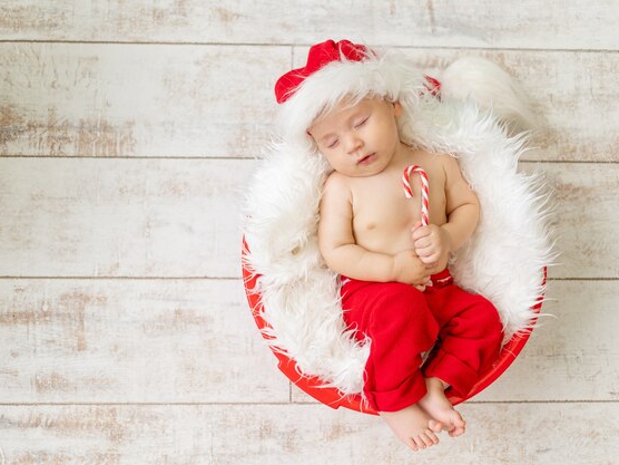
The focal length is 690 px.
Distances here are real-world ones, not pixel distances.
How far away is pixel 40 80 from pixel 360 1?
64 cm

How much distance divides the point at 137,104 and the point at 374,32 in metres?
0.48

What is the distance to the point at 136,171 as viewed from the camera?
1.31m

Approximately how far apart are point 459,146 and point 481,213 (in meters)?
0.12

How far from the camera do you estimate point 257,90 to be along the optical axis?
133 cm

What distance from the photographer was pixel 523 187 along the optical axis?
3.75 ft

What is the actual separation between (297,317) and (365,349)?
122 mm

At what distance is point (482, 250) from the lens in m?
1.17

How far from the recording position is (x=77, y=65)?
4.38 ft

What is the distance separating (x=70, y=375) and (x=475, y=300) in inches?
29.0

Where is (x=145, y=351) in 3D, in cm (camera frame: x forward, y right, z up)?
(126, -30, -22)

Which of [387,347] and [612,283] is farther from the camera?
[612,283]

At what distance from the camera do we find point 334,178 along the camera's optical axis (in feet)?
3.77

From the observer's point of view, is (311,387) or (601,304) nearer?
(311,387)

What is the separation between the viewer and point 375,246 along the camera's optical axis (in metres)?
1.13

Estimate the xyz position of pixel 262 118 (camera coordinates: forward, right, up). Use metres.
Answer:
(1.32, -0.09, 0.22)

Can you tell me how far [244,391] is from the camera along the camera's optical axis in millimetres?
1253

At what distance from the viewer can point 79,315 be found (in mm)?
1270

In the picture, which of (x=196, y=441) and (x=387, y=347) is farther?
(x=196, y=441)

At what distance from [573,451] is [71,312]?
954mm

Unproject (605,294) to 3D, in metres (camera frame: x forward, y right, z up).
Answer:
(1.29, 0.55, -0.12)
